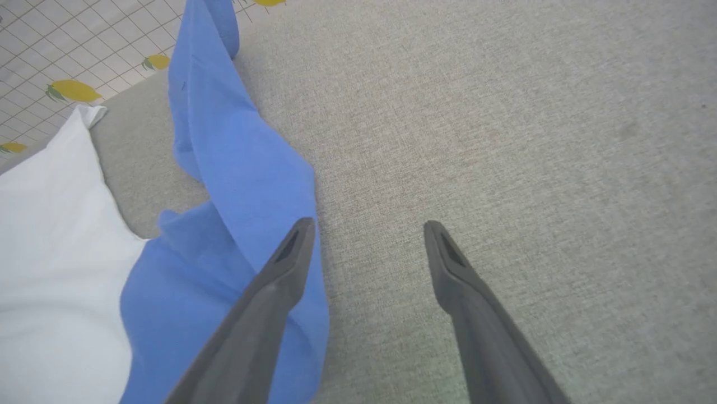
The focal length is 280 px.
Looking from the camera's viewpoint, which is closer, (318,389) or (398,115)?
(318,389)

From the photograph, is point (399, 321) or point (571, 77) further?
point (571, 77)

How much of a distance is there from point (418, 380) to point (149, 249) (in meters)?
0.162

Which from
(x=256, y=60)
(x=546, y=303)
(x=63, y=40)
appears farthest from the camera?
(x=63, y=40)

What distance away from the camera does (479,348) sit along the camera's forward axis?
0.064 meters

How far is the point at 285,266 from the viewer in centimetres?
8.5

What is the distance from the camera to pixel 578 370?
0.326ft

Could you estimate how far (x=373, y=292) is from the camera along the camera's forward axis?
0.125 meters

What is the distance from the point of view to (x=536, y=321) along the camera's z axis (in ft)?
0.353

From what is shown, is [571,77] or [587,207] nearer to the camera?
[587,207]

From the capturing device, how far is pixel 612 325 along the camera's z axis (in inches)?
4.00

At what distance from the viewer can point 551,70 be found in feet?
0.496

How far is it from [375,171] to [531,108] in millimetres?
88

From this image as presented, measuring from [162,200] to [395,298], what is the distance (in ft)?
0.541

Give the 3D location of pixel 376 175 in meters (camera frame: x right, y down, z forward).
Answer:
(0.010, -0.014, 0.147)

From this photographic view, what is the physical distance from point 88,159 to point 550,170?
342mm

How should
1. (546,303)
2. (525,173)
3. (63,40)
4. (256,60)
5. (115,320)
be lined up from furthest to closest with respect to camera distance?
1. (63,40)
2. (256,60)
3. (115,320)
4. (525,173)
5. (546,303)

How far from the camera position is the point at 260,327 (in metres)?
0.067

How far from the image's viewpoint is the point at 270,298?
2.93 inches

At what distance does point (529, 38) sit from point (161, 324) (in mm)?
262

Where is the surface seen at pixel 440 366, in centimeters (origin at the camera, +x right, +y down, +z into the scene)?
(3.2, 6.5, 10.9)

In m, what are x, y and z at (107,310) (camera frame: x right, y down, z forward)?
(-0.148, 0.064, 0.157)

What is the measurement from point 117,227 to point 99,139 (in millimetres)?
123
